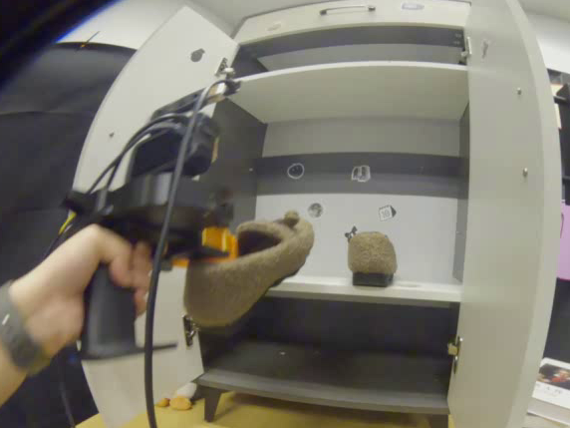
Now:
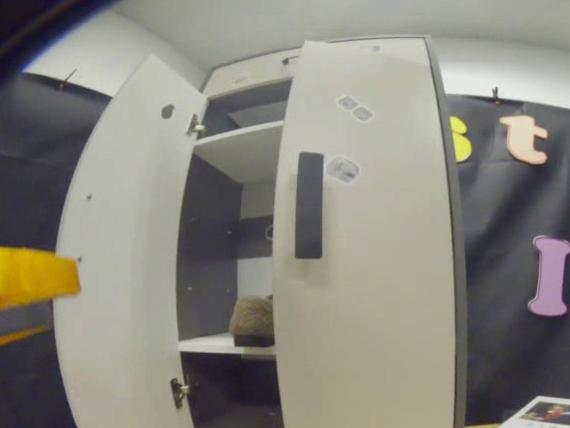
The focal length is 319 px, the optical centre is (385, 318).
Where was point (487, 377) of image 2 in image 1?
hidden
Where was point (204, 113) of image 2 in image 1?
[234, 57]
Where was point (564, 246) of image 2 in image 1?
out of view
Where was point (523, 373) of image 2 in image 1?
hidden
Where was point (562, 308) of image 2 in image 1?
out of view
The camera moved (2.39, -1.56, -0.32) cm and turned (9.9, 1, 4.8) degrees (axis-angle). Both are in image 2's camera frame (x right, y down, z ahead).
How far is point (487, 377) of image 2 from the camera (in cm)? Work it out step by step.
In image 1: hidden, so can't triangulate
Depth by eye ≈ 98.3 cm
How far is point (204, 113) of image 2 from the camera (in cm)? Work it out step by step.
In image 1: (234, 57)
Lens distortion: too large to triangulate
Depth by eye ≈ 47.1 cm
